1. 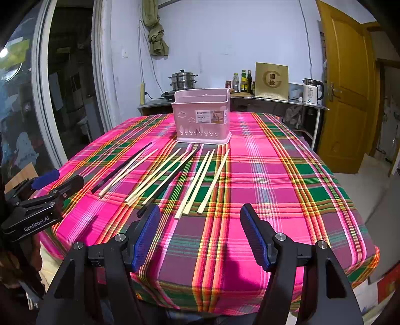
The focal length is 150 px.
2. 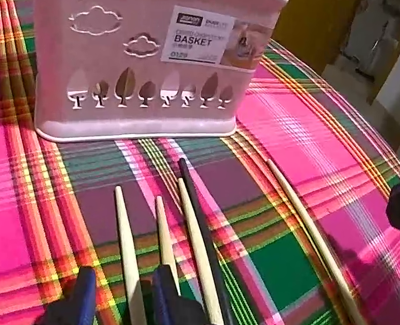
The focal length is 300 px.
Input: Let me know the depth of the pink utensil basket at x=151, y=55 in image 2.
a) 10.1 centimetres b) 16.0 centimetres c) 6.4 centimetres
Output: b
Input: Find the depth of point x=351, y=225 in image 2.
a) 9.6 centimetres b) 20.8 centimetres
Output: b
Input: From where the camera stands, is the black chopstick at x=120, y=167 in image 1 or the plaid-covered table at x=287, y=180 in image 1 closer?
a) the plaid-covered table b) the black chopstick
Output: a
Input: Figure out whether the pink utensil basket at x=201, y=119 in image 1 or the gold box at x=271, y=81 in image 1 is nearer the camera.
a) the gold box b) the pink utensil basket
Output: b
